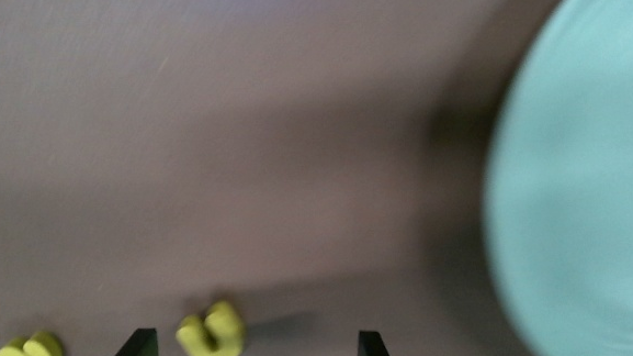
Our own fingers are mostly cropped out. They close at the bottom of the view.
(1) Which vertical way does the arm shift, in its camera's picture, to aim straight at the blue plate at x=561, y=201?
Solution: Up, in its own frame.
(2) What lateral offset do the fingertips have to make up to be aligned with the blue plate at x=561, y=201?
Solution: About 0.112 metres right, I think.
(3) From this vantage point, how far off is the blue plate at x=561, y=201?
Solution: 0.156 metres.
